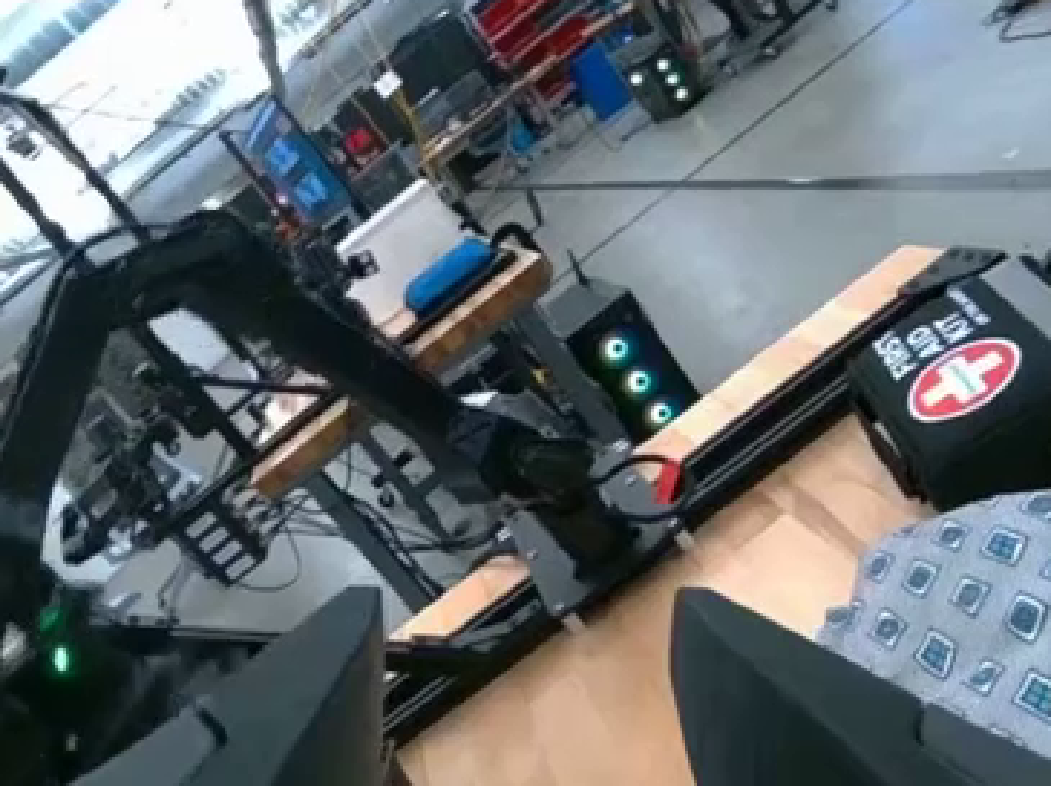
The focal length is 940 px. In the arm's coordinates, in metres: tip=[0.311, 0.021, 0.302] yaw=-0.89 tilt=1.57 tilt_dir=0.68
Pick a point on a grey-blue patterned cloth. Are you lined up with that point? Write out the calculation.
Grey-blue patterned cloth: pixel (1035, 614)
Spot straight below the gripper: below the image
Offset right in the image ≈ 0.099 m
Offset up in the image ≈ 0.244 m
Image right, in the arm's axes = (cos(yaw), sin(yaw)) = (cos(-0.89), sin(-0.89)) = (0.629, -0.777)
Image up, in the arm's axes = (-sin(yaw), cos(yaw)) = (0.777, 0.629)
Move = offset right · image right + offset up · image up = 0.099 · (0.629, -0.777) + 0.244 · (0.777, 0.629) = (0.252, 0.077) m
Target = tip + move = (0.311, 0.021) + (0.252, 0.077) = (0.563, 0.098) m
Length of the move = √(0.252² + 0.077²) = 0.264 m
Lined up (within 0.02 m)? 0.264 ≥ 0.02, so no
